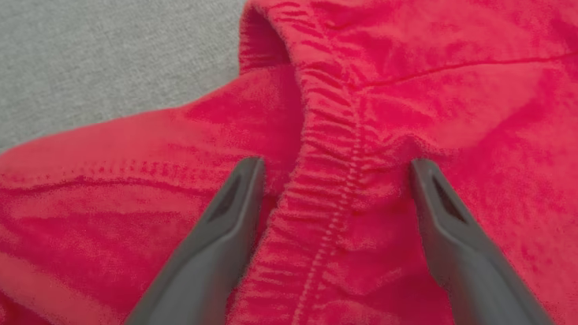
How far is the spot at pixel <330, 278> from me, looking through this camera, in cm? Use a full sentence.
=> From the viewpoint of this photo, the spot at pixel <330, 278> is 9.4 cm away.
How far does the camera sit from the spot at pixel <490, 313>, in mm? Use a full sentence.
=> The spot at pixel <490, 313> is at a depth of 61 mm.
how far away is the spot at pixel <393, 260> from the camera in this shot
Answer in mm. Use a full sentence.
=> The range from the camera to the spot at pixel <393, 260> is 97 mm.
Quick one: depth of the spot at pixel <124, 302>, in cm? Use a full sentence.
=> The estimated depth of the spot at pixel <124, 302> from the camera is 10.6 cm.
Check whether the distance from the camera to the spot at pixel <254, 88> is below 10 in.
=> Yes.
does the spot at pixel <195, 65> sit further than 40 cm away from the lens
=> No.
